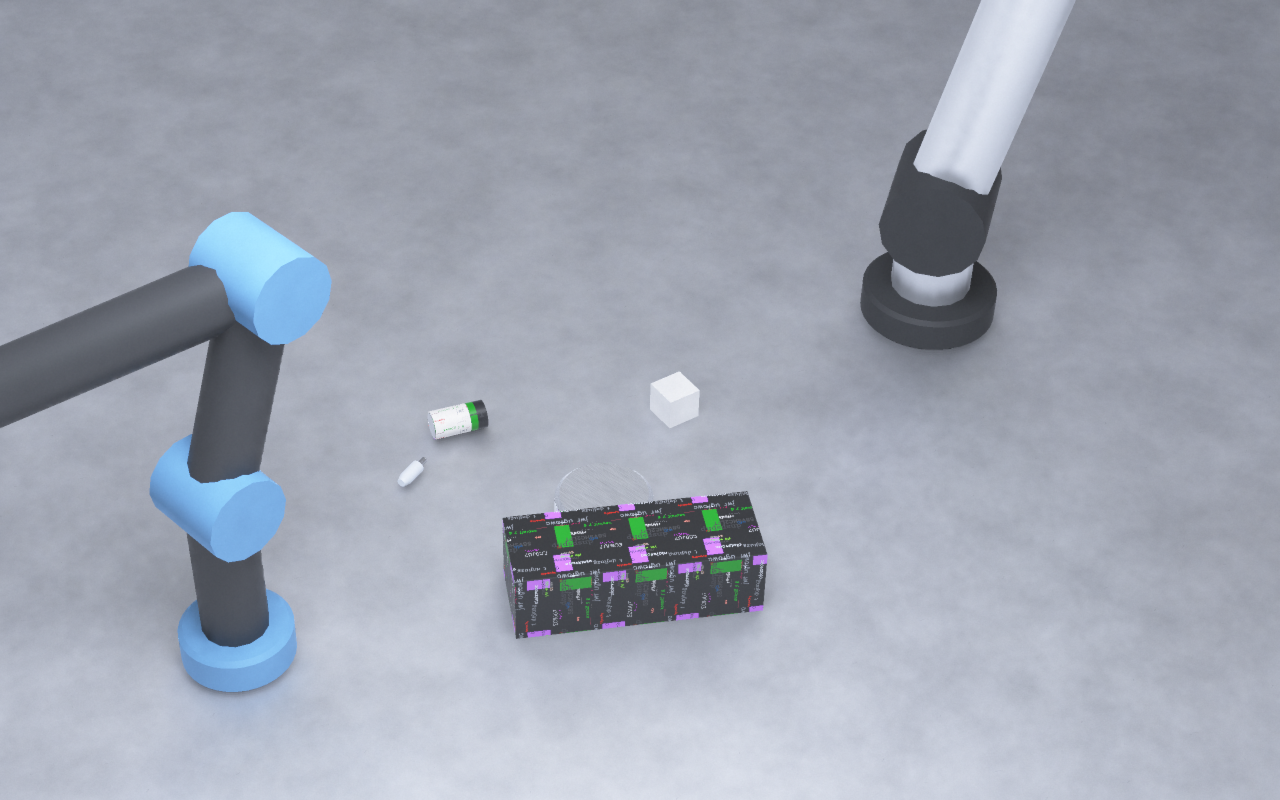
The estimated distance from the plug @ column 411, row 472 to the block @ column 674, row 399 is 0.25 m.
The image puts the plug @ column 411, row 472 at a depth of 1.91 m.
Of the box @ column 633, row 564 and the spot at pixel column 723, row 4, the one farther from the camera is the spot at pixel column 723, row 4.
